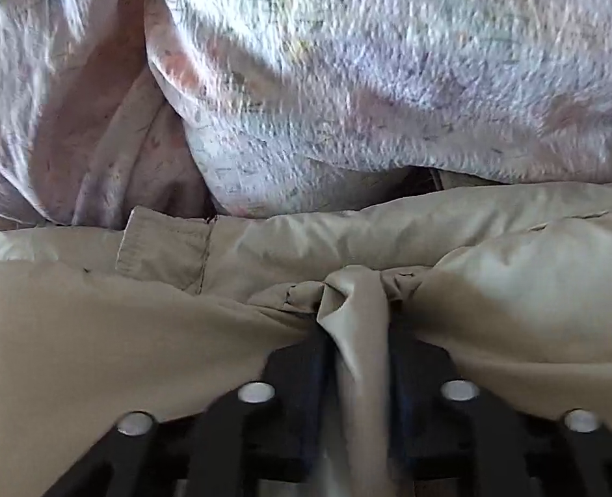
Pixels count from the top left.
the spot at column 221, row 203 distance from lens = 17.4 cm.
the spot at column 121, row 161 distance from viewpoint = 16.3 cm.
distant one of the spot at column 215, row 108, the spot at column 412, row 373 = The spot at column 215, row 108.
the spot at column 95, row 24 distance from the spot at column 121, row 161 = 6.1 cm.
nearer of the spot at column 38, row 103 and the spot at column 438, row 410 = The spot at column 438, row 410.
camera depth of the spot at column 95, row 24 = 12.2 cm.
